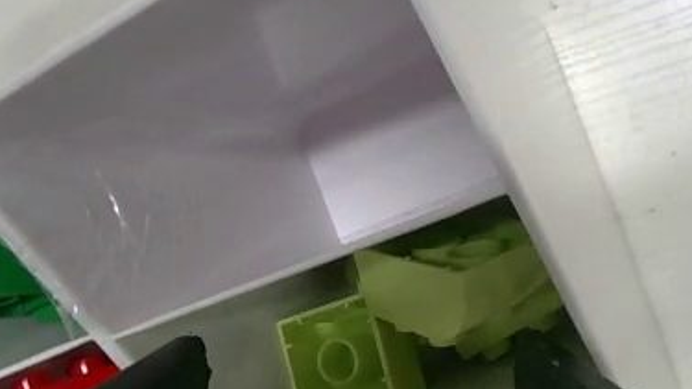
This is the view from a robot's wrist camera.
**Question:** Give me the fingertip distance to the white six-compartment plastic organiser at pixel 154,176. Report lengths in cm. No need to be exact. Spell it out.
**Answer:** Seven centimetres

